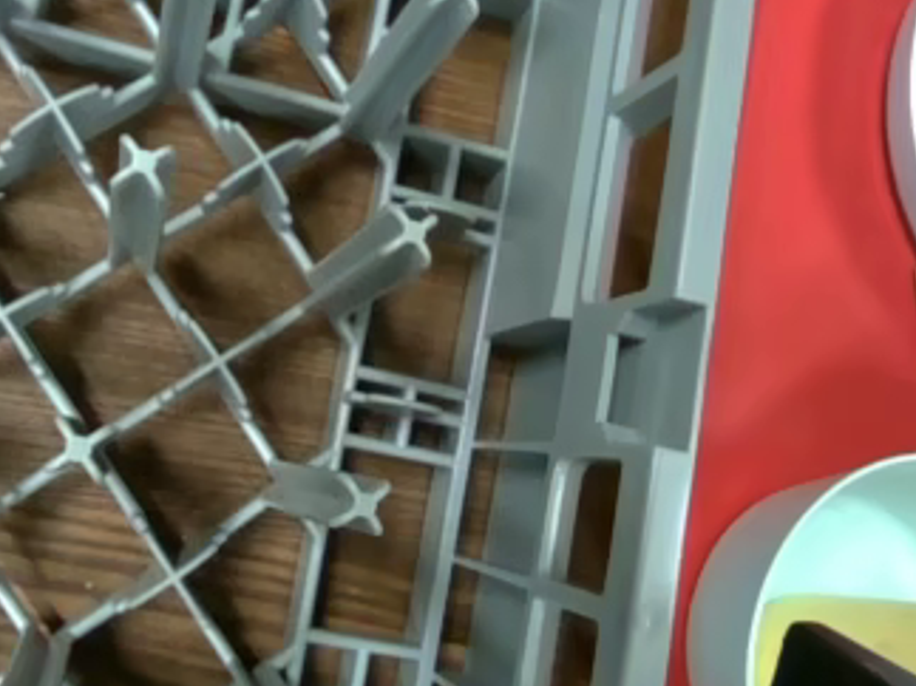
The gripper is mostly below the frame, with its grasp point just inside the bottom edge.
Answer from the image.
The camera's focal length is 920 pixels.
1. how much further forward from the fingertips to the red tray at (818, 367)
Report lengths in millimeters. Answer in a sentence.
Moving straight along its axis, the tool tip reaches the level of the red tray at (818, 367) after 195 mm.
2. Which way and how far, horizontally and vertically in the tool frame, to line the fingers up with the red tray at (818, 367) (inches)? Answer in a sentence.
The in-plane displacement from the gripper axis to the red tray at (818, 367) amounts to 6.3 in right and 2.6 in down.
